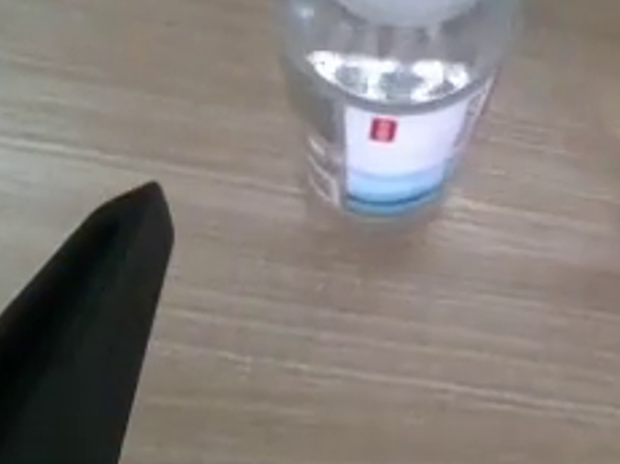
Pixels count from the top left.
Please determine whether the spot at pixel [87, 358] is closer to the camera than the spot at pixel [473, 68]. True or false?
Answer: true
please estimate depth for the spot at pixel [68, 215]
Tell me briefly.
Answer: Approximately 34.5 cm.
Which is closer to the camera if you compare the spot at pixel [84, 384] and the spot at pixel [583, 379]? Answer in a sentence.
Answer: The spot at pixel [84, 384] sits closer.
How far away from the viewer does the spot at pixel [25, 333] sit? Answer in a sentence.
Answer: The spot at pixel [25, 333] sits about 9.9 cm away.
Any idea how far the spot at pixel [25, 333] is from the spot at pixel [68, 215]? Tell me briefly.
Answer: ~25.4 cm
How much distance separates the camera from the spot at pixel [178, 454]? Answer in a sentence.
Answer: Its depth is about 33.2 cm.
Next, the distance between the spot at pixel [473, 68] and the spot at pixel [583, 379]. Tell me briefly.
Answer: ~17.1 cm
